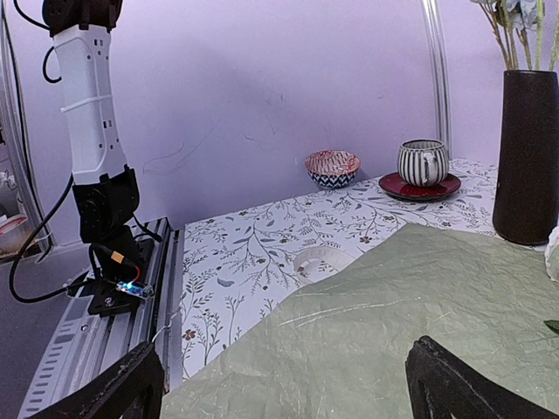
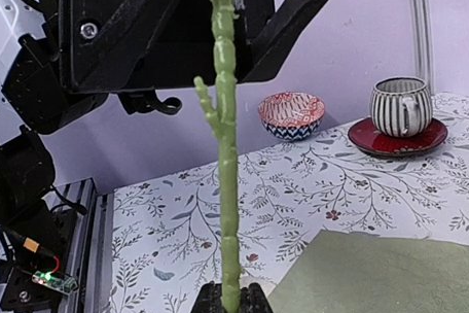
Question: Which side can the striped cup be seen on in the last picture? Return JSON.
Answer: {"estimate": "right"}

